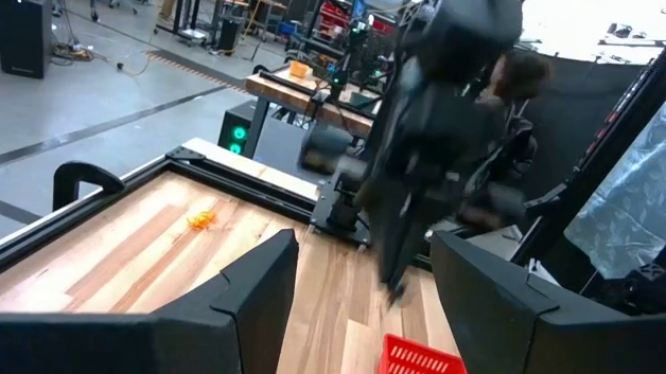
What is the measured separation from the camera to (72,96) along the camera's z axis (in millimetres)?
2834

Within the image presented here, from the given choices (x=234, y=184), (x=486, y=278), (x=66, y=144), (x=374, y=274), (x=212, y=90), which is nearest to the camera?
(x=486, y=278)

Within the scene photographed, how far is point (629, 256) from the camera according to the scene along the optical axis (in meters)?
1.980

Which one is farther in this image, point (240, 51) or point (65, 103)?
point (240, 51)

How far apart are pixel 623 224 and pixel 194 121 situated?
344.2 cm

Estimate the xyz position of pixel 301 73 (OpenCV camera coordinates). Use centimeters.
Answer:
(-18.7, -67.9, 206.0)

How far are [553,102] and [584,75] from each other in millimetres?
359

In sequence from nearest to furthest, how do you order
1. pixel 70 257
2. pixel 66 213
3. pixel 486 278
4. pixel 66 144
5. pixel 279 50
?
pixel 486 278 < pixel 70 257 < pixel 66 213 < pixel 66 144 < pixel 279 50

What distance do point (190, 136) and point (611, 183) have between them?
3222 millimetres

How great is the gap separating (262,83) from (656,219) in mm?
2298

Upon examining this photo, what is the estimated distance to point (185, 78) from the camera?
4.294 metres

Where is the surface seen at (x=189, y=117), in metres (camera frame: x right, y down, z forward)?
(-1.378, -0.671, 3.303)

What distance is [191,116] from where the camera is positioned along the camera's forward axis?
3.349 m

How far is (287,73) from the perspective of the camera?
2043mm

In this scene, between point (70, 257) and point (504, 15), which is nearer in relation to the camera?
point (504, 15)

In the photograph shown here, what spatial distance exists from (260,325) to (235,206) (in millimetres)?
617

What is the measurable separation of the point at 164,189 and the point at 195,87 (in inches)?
156.14

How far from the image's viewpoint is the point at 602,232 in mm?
2209

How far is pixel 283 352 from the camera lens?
1.386 ft

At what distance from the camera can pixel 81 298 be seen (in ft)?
1.284

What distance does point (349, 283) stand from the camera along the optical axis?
580mm

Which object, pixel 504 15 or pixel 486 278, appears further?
pixel 504 15

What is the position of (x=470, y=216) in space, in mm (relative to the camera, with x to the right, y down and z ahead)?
(117, 25, 291)
